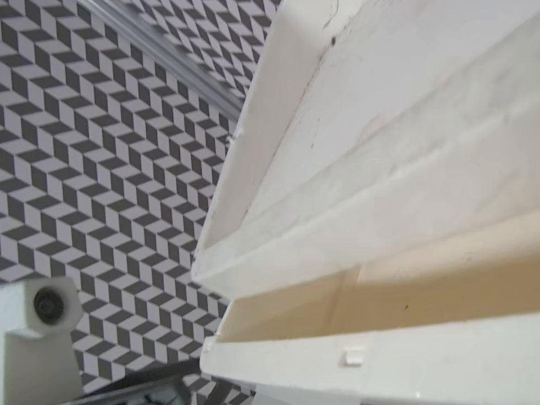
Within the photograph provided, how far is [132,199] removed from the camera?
0.680m

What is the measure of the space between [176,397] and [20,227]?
1.700 feet

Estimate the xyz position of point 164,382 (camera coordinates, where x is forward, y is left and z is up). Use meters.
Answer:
(0.198, 0.053, -0.087)

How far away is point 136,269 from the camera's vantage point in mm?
663

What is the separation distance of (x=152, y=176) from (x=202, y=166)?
0.086 m

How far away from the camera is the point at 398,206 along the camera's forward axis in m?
0.065

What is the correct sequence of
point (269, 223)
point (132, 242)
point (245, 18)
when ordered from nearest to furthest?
1. point (269, 223)
2. point (245, 18)
3. point (132, 242)

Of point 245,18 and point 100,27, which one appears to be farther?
point 100,27

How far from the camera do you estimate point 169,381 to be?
7.81 inches

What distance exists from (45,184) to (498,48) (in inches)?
26.94

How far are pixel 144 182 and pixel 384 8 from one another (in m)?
0.570

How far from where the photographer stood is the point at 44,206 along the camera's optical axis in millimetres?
634

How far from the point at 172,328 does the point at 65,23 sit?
46.7 cm

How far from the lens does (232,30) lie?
2.003 ft

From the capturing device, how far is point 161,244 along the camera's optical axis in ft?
2.248

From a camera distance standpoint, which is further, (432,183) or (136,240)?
(136,240)

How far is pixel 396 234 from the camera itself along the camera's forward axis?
0.072 m

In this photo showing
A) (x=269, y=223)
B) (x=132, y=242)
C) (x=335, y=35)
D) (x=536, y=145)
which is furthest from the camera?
(x=132, y=242)

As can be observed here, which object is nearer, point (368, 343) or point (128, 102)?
point (368, 343)

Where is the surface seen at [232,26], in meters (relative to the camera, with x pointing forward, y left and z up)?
(0.605, 0.045, 0.235)

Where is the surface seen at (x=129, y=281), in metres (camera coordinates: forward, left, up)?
(0.657, 0.217, -0.124)

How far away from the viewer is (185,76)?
2.353 ft

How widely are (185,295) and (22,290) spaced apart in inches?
18.07
